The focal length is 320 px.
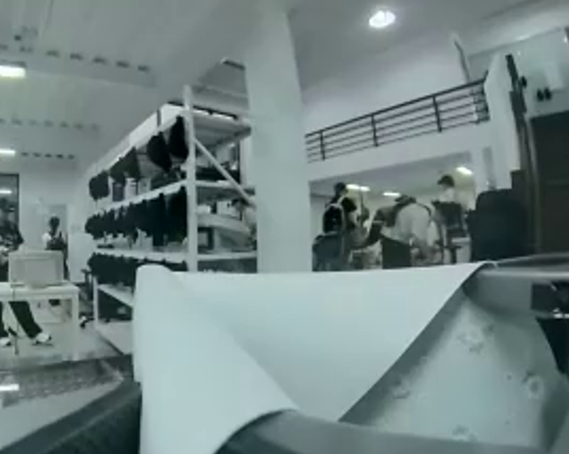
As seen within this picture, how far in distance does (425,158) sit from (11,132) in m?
7.882

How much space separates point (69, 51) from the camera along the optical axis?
227.7 cm

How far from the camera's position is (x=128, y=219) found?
7.208 ft

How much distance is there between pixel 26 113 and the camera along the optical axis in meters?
3.194

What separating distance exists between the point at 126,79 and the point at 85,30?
0.734 metres

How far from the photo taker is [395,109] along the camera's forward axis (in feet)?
24.579

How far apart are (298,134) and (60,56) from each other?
7.685ft

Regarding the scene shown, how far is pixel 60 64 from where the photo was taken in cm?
227.4

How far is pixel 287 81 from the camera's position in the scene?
2003mm

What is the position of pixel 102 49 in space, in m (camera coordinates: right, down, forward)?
(-1.536, -1.707, 2.415)

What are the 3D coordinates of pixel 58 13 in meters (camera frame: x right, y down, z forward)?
(-1.567, -1.729, 1.770)

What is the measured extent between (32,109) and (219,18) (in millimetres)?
2855

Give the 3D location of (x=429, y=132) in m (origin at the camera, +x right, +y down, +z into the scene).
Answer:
(3.159, -1.921, 7.105)

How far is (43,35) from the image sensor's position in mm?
1925

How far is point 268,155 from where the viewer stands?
1.962 meters

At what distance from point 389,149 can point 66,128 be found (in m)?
6.748

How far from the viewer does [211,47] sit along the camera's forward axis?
8.198ft
